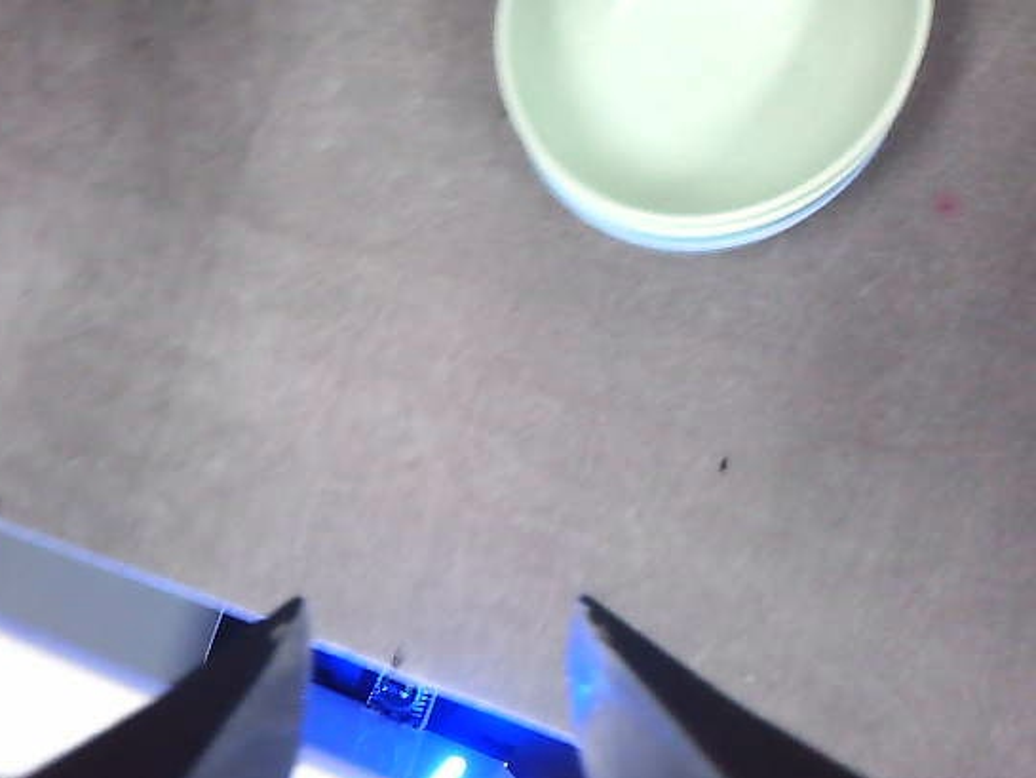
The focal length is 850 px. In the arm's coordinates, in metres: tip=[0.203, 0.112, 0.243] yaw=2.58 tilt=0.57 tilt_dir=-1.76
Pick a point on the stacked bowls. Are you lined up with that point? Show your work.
Stacked bowls: at (711, 113)
Where the gripper would land: (563, 600)
Offset right in the picture: about 0.064 m
Offset up in the picture: about 0.200 m
Picture right, in the arm's axes = (cos(yaw), sin(yaw)) = (cos(2.58), sin(2.58)) = (-0.846, 0.533)
Picture up, in the arm's axes = (-sin(yaw), cos(yaw)) = (-0.533, -0.846)
Move = offset right * picture right + offset up * picture up = 0.064 * (-0.846, 0.533) + 0.200 * (-0.533, -0.846) = (-0.161, -0.135) m
Target = tip + move = (0.203, 0.112) + (-0.161, -0.135) = (0.042, -0.023) m
Length of the move = sqrt((-0.161)^2 + (-0.135)^2) = 0.210 m
Lined up (within 0.02 m)? 0.210 >= 0.02, so no
